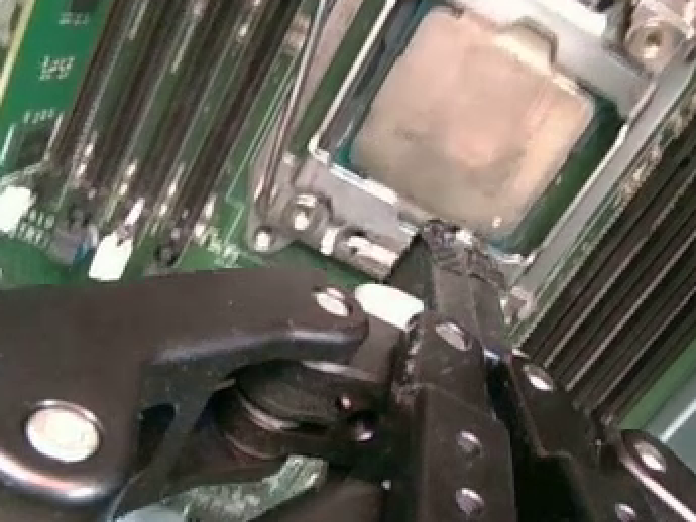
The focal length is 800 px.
The spot at pixel (680,196) sits deeper in the scene than the spot at pixel (450,248), by 2.7cm.
Given the spot at pixel (69,381) and the spot at pixel (608,351), the farther one from the lens is the spot at pixel (608,351).
Measured from the camera, the spot at pixel (376,432) is 10.4cm away.
